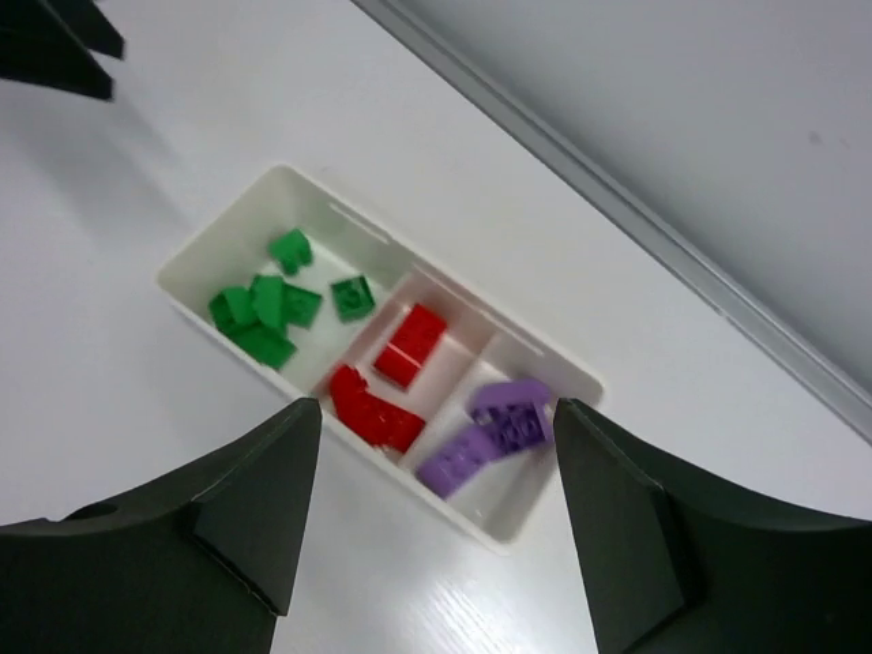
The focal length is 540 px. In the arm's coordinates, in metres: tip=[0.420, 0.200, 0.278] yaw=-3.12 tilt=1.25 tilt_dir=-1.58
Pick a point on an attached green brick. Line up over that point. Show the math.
Attached green brick: pixel (232, 309)
Spot straight below the gripper: (412, 493)
Gap right in the picture ≈ -0.141 m
Gap up in the picture ≈ 0.143 m
Picture right, in the arm's axes = (cos(yaw), sin(yaw)) = (cos(-3.12), sin(-3.12)) = (-1.000, -0.022)
Picture up, in the arm's axes = (-sin(yaw), cos(yaw)) = (0.022, -1.000)
Move = gap right · picture right + gap up · picture up = -0.141 · (-1.000, -0.022) + 0.143 · (0.022, -1.000) = (0.144, -0.140) m
New position = tip + move = (0.420, 0.200) + (0.144, -0.140) = (0.564, 0.060) m
Distance to move = √(0.144² + (-0.140)²) = 0.201 m
Lined up to begin with (within 0.02 m)? 0.201 ≥ 0.02, so no
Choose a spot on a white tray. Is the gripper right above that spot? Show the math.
White tray: pixel (485, 346)
Spot straight below the gripper: (412, 493)
Gap right in the picture ≈ 0.061 m
Gap up in the picture ≈ 0.124 m
Picture right, in the arm's axes = (cos(yaw), sin(yaw)) = (cos(-3.12), sin(-3.12)) = (-1.000, -0.022)
Picture up, in the arm's axes = (-sin(yaw), cos(yaw)) = (0.022, -1.000)
Move = gap right · picture right + gap up · picture up = 0.061 · (-1.000, -0.022) + 0.124 · (0.022, -1.000) = (-0.058, -0.125) m
New position = tip + move = (0.420, 0.200) + (-0.058, -0.125) = (0.362, 0.075) m
Distance to move = √((-0.058)² + (-0.125)²) = 0.138 m
Lined up (within 0.02 m)? 0.138 ≥ 0.02, so no
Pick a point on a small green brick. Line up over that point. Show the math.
Small green brick: pixel (352, 296)
Spot straight below the gripper: (412, 493)
Gap right in the picture ≈ -0.052 m
Gap up in the picture ≈ 0.173 m
Picture right, in the arm's axes = (cos(yaw), sin(yaw)) = (cos(-3.12), sin(-3.12)) = (-1.000, -0.022)
Picture up, in the arm's axes = (-sin(yaw), cos(yaw)) = (0.022, -1.000)
Move = gap right · picture right + gap up · picture up = -0.052 · (-1.000, -0.022) + 0.173 · (0.022, -1.000) = (0.056, -0.172) m
New position = tip + move = (0.420, 0.200) + (0.056, -0.172) = (0.476, 0.028) m
Distance to move = √(0.056² + (-0.172)²) = 0.181 m
Lined up to begin with (within 0.02 m)? 0.181 ≥ 0.02, so no
